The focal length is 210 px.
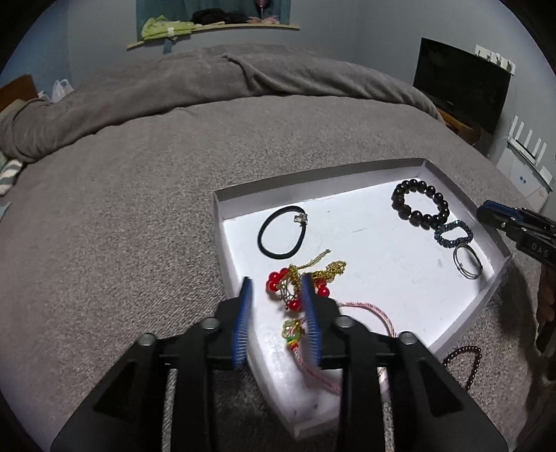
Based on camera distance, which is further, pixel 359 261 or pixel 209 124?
pixel 209 124

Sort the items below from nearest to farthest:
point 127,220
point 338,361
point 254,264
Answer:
point 338,361 → point 254,264 → point 127,220

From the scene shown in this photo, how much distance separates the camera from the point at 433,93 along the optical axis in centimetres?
94.9

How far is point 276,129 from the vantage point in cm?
34.4

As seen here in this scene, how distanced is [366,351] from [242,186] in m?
0.162

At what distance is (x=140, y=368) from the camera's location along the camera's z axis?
0.049 metres

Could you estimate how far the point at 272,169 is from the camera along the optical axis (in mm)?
261

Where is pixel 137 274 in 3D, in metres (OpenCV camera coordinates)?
(-0.130, 0.041, 0.164)

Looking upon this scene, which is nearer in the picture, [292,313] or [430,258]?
[292,313]

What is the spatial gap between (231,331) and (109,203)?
266mm

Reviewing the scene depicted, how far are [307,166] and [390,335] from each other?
216mm

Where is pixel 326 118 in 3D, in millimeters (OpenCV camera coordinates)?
(100, -230, 394)

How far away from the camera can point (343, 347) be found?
68mm

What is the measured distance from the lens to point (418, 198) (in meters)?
0.234

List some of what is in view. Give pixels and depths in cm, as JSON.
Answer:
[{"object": "nubbly grey blanket", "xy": [122, 226], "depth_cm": 19.9}]

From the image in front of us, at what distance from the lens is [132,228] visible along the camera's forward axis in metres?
0.197

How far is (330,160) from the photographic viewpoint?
0.280 meters

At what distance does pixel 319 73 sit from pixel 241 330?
25.90 inches
